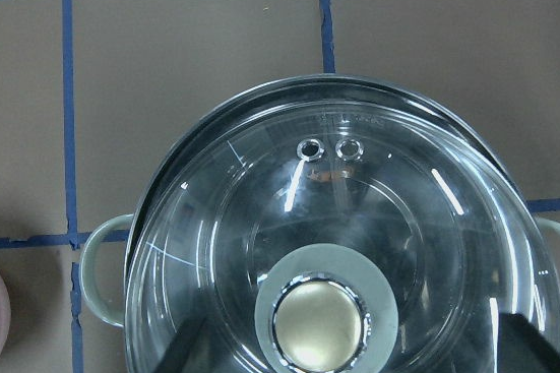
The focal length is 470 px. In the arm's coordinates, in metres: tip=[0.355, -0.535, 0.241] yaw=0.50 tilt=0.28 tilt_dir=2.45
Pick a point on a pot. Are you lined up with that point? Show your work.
Pot: pixel (313, 290)
Spot straight below the gripper: (353, 304)
Offset right in the picture ≈ -0.017 m
Offset up in the picture ≈ 0.006 m
Picture right, in the arm's axes = (cos(yaw), sin(yaw)) = (cos(0.50), sin(0.50)) = (0.878, 0.479)
Picture up, in the arm's axes = (-sin(yaw), cos(yaw)) = (-0.479, 0.878)
Move = offset right · picture right + offset up · picture up = -0.017 · (0.878, 0.479) + 0.006 · (-0.479, 0.878) = (-0.018, -0.003) m
Goal = tip + move = (0.355, -0.535) + (-0.018, -0.003) = (0.337, -0.538) m
Length of the move = √((-0.018)² + (-0.003)²) = 0.018 m
Lined up (within 0.02 m)? 0.018 < 0.02, so yes
